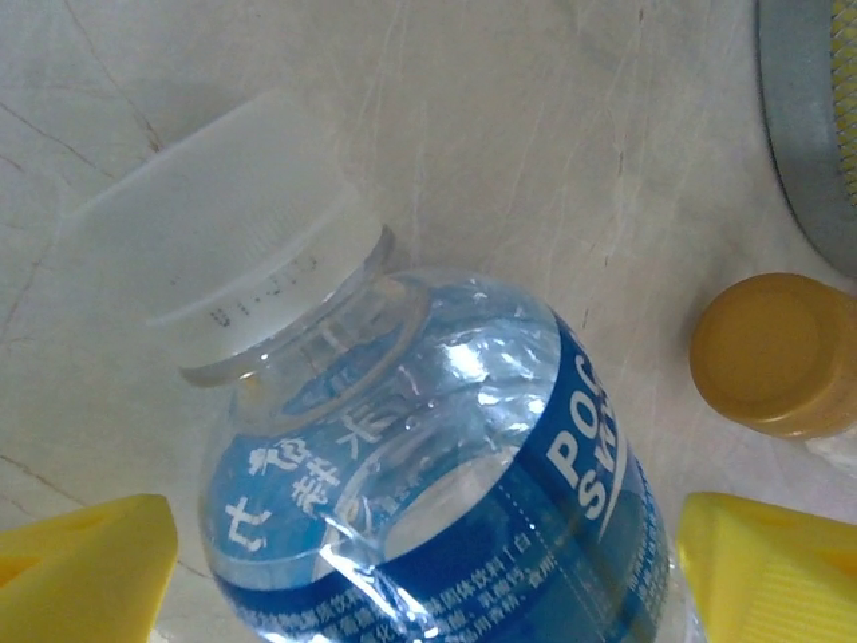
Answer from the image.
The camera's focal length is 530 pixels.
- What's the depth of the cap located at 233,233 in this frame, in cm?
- Estimated at 9.4 cm.
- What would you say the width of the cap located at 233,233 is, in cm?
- Probably around 4.3 cm.
